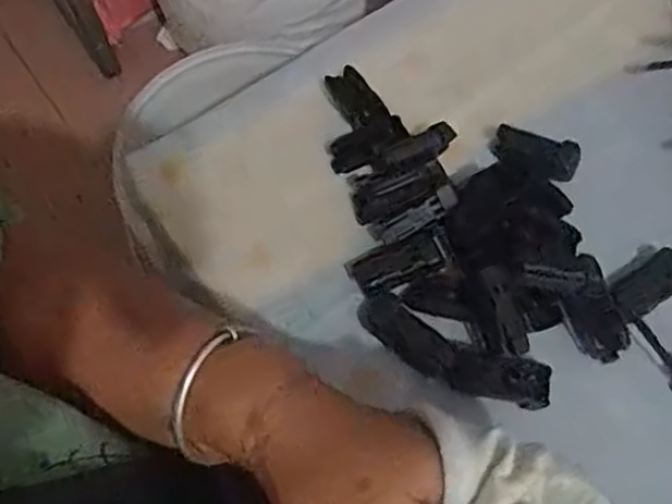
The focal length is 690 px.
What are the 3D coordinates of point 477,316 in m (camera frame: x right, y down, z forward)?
(0.072, 0.033, 0.348)

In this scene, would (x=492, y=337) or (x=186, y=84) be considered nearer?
(x=492, y=337)

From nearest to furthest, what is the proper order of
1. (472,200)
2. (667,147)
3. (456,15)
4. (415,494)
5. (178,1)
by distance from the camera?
(415,494) → (472,200) → (667,147) → (456,15) → (178,1)

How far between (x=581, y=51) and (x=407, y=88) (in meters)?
0.117

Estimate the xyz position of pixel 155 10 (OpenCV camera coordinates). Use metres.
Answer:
(-0.315, -0.421, 1.192)

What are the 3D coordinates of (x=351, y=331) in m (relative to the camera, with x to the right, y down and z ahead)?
(0.008, 0.041, 0.353)

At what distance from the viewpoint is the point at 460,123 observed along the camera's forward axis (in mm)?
420

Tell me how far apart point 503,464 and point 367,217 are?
7.33 inches

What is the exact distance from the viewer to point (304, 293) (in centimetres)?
36.2

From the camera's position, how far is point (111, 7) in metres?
1.235

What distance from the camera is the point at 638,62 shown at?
1.422ft

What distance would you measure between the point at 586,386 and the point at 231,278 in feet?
0.613

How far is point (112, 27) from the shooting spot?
1246 millimetres

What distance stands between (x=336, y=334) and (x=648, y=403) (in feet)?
0.509

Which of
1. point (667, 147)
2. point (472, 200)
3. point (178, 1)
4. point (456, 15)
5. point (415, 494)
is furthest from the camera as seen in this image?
point (178, 1)

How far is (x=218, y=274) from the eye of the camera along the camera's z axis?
365 millimetres

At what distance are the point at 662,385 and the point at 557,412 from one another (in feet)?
0.186

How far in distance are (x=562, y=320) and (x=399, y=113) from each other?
0.156m

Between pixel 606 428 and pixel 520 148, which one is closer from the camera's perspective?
pixel 606 428

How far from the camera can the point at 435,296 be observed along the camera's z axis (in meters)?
0.355

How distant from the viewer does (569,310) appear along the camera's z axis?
0.343 m

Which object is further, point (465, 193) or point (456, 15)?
point (456, 15)

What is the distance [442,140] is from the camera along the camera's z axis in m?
0.391
